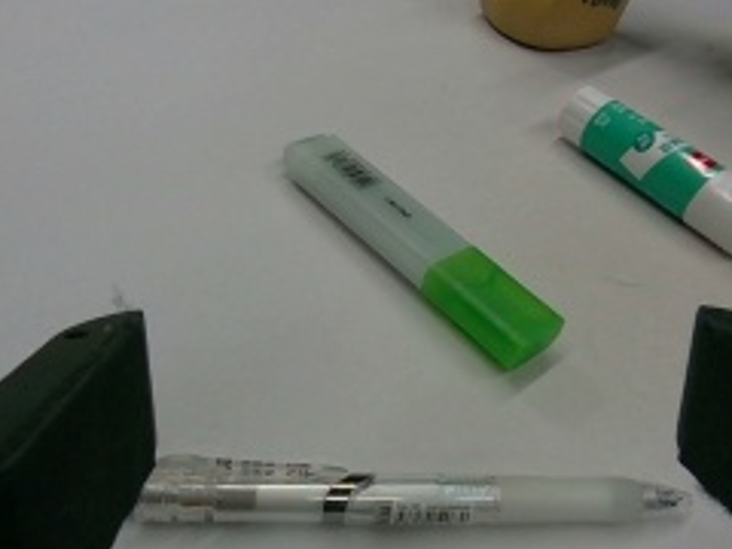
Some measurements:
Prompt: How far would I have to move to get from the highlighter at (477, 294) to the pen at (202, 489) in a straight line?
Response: Best guess: 3.9 in.

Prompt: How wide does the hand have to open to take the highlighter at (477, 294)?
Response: I'd estimate 0.9 in.

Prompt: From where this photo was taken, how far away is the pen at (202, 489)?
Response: Roughly 6.0 in from the viewpoint.

